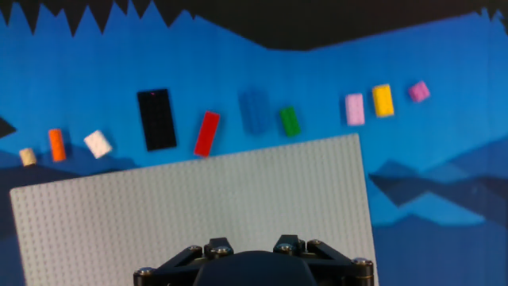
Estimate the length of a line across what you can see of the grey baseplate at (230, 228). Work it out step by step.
Real size ≈ 38.4 cm
Edge pixels: (22, 258), (368, 209)
Size in pixels = sqrt((368 - 22)^2 + (258 - 209)^2) = 349 px
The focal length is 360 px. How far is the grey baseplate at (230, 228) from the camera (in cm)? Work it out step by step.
Distance from the camera = focal length * real size / size in pixels = 360 * 38.4 / 349 = 39.6 cm
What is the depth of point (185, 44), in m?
0.39
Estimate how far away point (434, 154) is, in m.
0.42
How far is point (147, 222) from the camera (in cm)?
39.4
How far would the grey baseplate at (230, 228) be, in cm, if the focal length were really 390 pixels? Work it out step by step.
Distance from the camera = focal length * real size / size in pixels = 390 * 38.4 / 349 = 42.9 cm
